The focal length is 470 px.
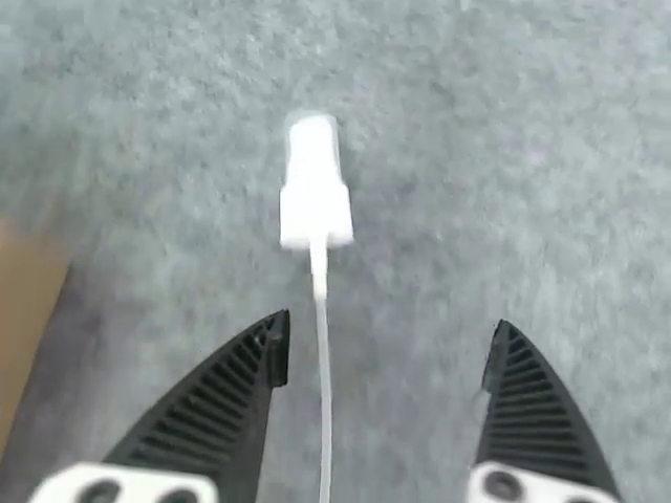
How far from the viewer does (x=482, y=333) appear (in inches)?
6.66

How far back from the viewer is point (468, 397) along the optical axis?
16.4 centimetres

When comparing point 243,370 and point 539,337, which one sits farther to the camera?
point 539,337

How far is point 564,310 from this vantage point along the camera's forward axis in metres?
0.178

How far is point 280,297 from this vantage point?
6.11 inches

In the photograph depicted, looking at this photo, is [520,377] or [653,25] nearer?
[520,377]

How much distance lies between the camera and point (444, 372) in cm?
16.3

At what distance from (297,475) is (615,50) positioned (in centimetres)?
21.1

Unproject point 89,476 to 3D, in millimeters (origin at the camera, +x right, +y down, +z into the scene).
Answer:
(-40, 35, 74)

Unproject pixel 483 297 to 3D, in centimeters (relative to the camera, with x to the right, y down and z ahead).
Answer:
(5.0, 1.6, 17.1)

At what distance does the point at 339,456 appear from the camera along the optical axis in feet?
0.499

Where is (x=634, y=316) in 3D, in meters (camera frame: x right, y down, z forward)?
(0.113, 0.025, 0.185)

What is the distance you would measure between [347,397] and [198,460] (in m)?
0.077

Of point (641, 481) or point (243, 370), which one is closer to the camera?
point (243, 370)

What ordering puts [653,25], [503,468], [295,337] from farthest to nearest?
[653,25] → [295,337] → [503,468]

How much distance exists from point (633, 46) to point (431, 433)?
185 mm

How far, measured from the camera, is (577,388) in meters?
0.174

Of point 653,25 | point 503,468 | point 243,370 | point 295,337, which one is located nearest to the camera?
point 503,468

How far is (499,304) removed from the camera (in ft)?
0.565

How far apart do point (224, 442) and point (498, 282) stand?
11.8 cm

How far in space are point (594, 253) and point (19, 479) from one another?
8.16 inches

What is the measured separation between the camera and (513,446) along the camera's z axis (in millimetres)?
87
